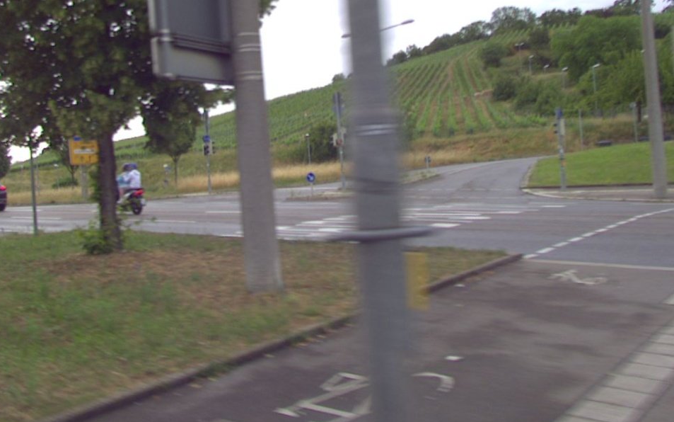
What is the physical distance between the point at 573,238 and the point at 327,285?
548cm

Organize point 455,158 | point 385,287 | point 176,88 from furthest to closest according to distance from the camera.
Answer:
point 455,158 → point 176,88 → point 385,287

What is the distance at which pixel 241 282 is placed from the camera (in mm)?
8000

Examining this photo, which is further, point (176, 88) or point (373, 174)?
point (176, 88)

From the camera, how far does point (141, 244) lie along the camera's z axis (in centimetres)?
1105

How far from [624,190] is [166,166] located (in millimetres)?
55969

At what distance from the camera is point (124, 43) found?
951 cm

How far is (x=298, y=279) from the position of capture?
8122 mm

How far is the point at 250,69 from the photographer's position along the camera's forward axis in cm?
757

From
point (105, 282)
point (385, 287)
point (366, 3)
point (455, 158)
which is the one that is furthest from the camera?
point (455, 158)

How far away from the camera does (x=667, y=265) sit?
29.0 feet

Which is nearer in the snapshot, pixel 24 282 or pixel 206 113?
pixel 24 282

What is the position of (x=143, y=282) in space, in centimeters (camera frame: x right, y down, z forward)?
(-234, 84, 833)

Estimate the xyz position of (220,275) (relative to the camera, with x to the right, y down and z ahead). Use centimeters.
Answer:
(-145, 77, 863)

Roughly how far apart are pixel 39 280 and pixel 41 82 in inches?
125

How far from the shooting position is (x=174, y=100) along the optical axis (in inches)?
391

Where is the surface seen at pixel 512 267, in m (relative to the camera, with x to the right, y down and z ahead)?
(2.08, 0.66, 8.84)

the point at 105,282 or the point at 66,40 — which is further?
the point at 66,40

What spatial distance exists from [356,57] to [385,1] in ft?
0.70

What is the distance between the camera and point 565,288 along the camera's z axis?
7.59 m

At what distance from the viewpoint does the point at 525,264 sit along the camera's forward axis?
9.04m

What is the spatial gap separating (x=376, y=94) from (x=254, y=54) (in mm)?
5527

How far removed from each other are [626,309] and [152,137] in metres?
6.53
